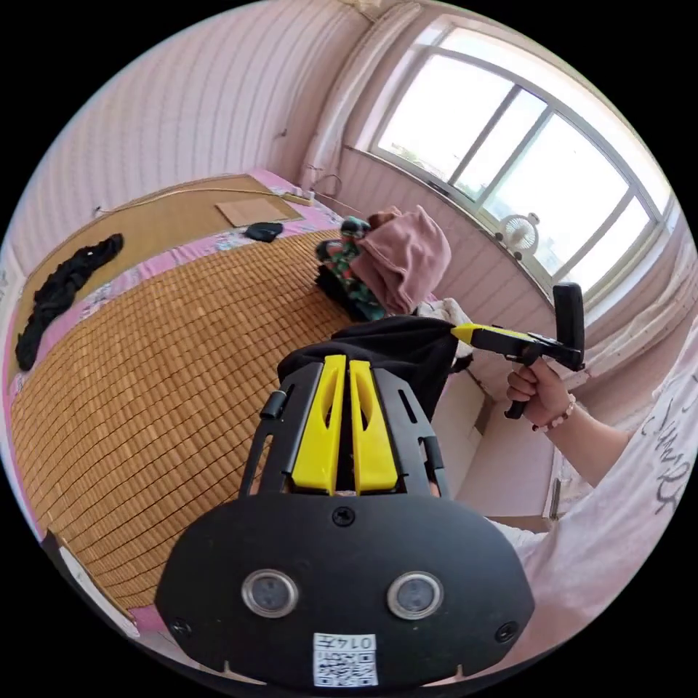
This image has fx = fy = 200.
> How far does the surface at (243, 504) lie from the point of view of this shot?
46 mm
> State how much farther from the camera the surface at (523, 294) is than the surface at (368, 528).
991 mm
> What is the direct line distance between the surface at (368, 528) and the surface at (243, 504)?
36 mm
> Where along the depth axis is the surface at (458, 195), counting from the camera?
1066 mm
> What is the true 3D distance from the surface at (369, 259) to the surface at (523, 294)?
1320 mm
